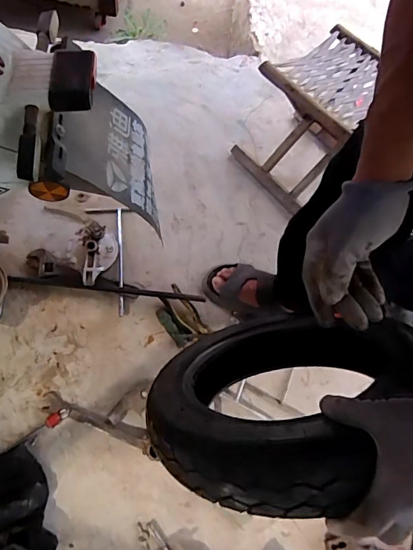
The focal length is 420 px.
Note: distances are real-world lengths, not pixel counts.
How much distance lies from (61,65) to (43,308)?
23.81 inches

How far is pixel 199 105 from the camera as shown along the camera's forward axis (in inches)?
47.22

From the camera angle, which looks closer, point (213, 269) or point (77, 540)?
point (77, 540)

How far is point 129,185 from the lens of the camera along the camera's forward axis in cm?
68.1

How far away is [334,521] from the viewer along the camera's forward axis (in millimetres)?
453

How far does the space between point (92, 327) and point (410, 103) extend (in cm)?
76.1

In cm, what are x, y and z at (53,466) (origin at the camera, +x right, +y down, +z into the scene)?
(-32.1, 37.7, 86.3)

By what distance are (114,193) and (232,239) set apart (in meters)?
0.47

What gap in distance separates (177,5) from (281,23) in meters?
0.49

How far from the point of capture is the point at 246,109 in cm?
121.6

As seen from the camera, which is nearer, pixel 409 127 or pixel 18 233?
pixel 409 127

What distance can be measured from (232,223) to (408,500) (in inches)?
29.67

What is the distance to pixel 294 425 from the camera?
18.55 inches

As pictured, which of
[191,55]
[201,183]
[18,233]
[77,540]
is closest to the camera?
[77,540]

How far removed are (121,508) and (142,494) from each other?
0.05 meters

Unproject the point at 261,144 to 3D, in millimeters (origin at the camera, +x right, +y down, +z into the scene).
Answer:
(144, -387, 1194)

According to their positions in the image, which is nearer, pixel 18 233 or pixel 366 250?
pixel 366 250

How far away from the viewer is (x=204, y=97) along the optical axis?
121.5 centimetres

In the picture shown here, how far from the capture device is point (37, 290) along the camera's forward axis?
0.94m

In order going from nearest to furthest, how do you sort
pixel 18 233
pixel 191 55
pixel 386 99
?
pixel 386 99 < pixel 18 233 < pixel 191 55

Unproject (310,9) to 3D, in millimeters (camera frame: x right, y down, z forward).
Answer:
(378, -1013, 1530)

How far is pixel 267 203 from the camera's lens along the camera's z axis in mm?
1101

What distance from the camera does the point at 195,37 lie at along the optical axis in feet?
5.17
